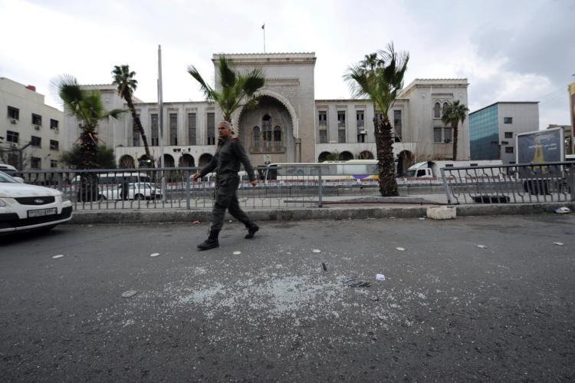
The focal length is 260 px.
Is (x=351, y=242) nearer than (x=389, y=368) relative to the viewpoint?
No

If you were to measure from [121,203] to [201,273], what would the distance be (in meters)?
5.07

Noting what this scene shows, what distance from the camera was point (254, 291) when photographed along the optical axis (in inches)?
86.2

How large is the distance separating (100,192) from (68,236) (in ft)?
7.11

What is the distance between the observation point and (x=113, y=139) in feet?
120

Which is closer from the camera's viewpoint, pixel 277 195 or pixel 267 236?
pixel 267 236

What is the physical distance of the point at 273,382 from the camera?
1.19 metres

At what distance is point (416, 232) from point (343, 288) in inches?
112

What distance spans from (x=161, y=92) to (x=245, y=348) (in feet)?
52.3

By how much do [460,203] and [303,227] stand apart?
454cm

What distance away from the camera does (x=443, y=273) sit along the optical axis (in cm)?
250

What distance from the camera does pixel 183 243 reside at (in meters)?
3.92

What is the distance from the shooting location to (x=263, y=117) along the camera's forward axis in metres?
34.8

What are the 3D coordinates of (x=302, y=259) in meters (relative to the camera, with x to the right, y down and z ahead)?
(0.17, 0.79, 3.02)

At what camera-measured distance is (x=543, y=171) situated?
664 centimetres

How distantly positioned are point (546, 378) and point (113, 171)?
7692 millimetres

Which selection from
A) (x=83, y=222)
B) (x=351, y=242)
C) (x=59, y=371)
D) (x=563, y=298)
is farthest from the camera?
(x=83, y=222)

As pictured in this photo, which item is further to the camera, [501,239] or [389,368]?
[501,239]

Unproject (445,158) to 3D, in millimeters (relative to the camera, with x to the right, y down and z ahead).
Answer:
(22407, -4666, 36844)

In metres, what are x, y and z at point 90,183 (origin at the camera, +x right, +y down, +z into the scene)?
(-4.94, -0.19, 6.54)

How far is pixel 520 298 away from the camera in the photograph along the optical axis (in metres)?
1.97

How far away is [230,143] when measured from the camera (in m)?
3.86

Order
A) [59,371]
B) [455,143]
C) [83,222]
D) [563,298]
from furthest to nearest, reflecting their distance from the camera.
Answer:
[455,143] → [83,222] → [563,298] → [59,371]
